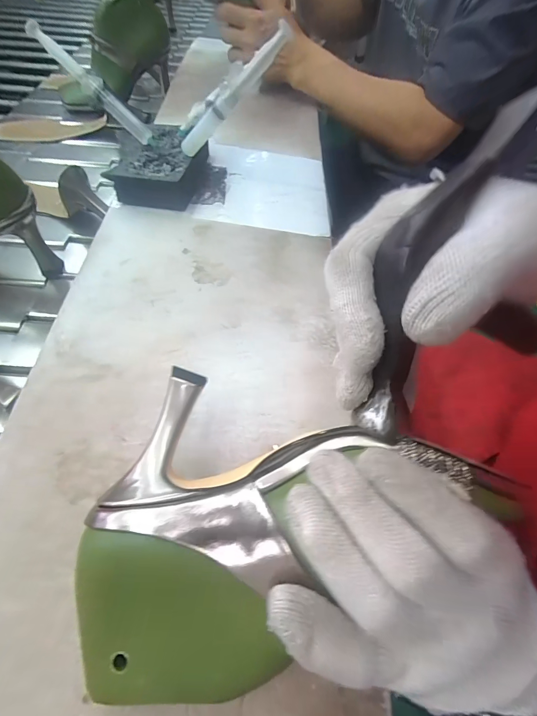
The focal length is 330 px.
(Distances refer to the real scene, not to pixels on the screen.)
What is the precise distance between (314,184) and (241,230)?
0.138 metres

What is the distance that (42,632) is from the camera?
0.556 ft

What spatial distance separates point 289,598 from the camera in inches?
5.13

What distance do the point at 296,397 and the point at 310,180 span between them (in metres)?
0.316

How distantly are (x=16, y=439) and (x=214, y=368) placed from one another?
14.2cm

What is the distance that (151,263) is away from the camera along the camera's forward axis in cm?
32.4

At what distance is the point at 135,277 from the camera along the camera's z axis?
31.1 cm

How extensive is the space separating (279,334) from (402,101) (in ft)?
1.537

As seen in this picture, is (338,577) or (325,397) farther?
(325,397)

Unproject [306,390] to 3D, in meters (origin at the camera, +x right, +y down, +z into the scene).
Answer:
(0.031, 0.026, 0.259)

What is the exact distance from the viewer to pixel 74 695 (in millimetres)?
158

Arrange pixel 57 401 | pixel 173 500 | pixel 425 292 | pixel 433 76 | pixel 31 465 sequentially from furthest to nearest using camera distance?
pixel 433 76
pixel 57 401
pixel 31 465
pixel 173 500
pixel 425 292

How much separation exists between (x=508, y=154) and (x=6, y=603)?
5.081 feet

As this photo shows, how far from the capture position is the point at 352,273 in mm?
150

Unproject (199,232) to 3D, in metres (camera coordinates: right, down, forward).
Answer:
(-0.075, -0.137, 0.355)

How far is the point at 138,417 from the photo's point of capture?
0.777 feet

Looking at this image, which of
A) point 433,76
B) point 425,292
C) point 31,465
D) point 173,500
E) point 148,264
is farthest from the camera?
point 433,76

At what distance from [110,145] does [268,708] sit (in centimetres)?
70.6

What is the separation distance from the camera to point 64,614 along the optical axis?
173mm

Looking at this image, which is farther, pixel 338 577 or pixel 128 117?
pixel 128 117

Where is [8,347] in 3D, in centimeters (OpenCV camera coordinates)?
(-26.0, -1.0, 32.7)

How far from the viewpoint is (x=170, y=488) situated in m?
0.165

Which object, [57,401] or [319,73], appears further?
[319,73]
